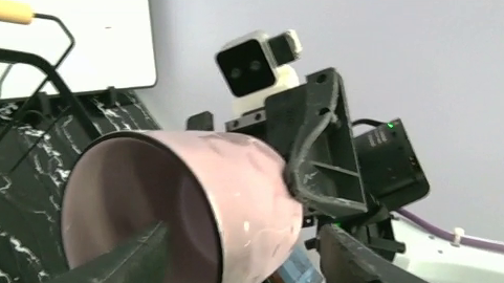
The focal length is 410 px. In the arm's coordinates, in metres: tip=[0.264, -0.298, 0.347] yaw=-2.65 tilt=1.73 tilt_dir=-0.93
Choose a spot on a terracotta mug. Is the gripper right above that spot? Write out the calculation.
Terracotta mug: pixel (214, 187)
Where the gripper would land: (235, 241)
Gap right in the image ≈ -0.018 m
Gap up in the image ≈ 0.011 m
Image right, in the arm's axes = (cos(yaw), sin(yaw)) = (cos(-2.65), sin(-2.65)) = (-0.882, -0.472)
Image up, in the arm's axes = (-sin(yaw), cos(yaw)) = (0.472, -0.882)
Move = gap right × image right + gap up × image up = -0.018 × (-0.882, -0.472) + 0.011 × (0.472, -0.882) = (0.021, -0.001) m
Target = tip + move = (0.264, -0.298) + (0.021, -0.001) = (0.285, -0.299) m
Length of the move = √(0.021² + (-0.001)²) = 0.021 m
Lined up (within 0.02 m)? 0.021 ≥ 0.02, so no
